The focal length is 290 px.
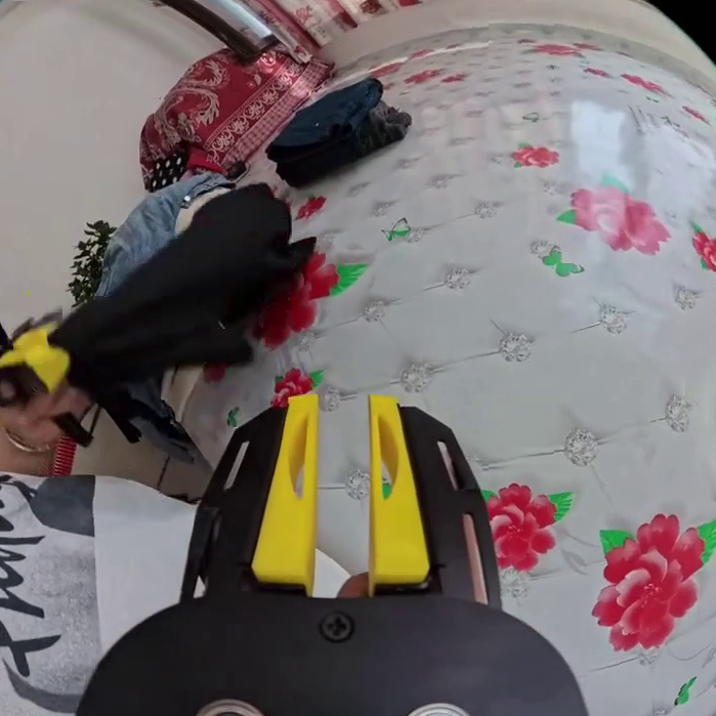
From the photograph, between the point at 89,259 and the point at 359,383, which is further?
the point at 89,259

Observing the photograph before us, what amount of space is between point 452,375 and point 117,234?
0.93 metres

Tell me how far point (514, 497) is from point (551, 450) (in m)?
0.06

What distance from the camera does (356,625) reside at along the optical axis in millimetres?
37

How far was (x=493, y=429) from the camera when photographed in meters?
0.28

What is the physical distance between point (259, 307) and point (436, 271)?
361 millimetres

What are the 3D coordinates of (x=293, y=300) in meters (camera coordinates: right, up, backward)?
(-0.118, 0.109, -0.526)

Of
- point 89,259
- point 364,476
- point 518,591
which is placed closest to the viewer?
point 518,591

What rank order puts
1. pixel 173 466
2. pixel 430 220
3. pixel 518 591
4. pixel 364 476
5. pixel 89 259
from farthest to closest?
pixel 173 466 > pixel 89 259 > pixel 430 220 > pixel 364 476 > pixel 518 591

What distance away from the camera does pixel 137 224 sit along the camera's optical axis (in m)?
0.62

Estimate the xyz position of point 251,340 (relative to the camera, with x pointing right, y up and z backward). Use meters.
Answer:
(-0.208, 0.038, -0.543)

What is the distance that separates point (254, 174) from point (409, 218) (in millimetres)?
978

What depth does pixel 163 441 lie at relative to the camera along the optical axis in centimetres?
83.8

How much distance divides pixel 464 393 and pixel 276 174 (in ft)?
3.37

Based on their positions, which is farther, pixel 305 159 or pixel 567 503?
pixel 305 159

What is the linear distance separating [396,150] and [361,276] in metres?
0.40

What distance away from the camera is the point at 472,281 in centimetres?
35.9

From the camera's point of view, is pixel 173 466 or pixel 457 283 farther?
pixel 173 466

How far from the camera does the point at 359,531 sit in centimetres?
29.2

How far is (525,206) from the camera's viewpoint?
36.7cm

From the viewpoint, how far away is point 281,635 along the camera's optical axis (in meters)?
0.03

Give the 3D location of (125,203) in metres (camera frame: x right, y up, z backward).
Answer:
(-1.485, 1.111, -1.396)

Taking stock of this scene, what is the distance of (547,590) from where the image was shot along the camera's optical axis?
17.8 centimetres
